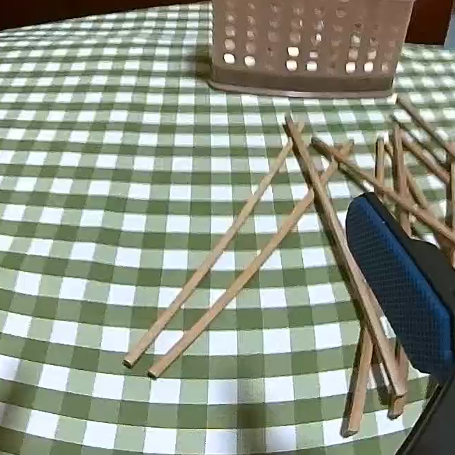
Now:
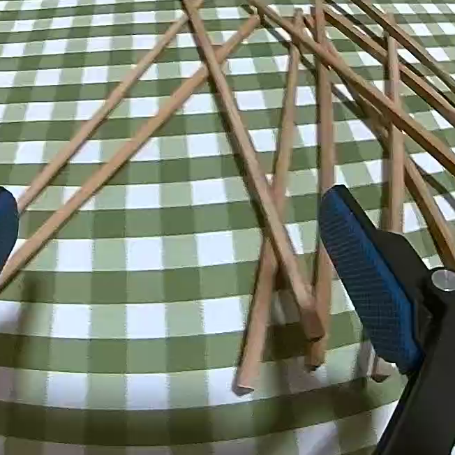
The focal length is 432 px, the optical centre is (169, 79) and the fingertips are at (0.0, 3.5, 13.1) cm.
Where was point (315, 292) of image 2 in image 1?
[398, 363]
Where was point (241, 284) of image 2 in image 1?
[346, 360]
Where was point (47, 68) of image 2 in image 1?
[178, 183]
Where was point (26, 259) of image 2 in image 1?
[185, 346]
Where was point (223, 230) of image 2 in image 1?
[332, 323]
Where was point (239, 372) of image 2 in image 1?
[346, 421]
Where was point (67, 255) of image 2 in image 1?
[217, 342]
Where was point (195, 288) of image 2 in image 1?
[314, 365]
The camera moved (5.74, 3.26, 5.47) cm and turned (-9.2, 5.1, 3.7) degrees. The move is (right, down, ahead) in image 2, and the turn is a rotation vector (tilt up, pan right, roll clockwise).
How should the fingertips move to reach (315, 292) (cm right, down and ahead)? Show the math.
Same point in image 1: (398, 363)
Lens distortion: too large to triangulate
Depth by eye: about 14.8 cm
Right of the camera: about 5.7 cm
Down from the camera: about 8.4 cm
Offset = (right, down, depth) - fingertips = (5.7, 8.4, 14.8) - (0.0, 3.5, 13.1) = (5.7, 4.9, 1.7) cm
Between the fingers? no
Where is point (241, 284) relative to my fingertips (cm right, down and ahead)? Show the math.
Same point in image 1: (346, 360)
Lens distortion: too large to triangulate
Depth by eye: about 15.4 cm
Right of the camera: about 2.8 cm
Down from the camera: about 8.0 cm
Offset = (right, down, depth) - fingertips = (2.8, 8.0, 15.4) - (0.0, 3.5, 13.1) = (2.8, 4.5, 2.3) cm
Between the fingers? no
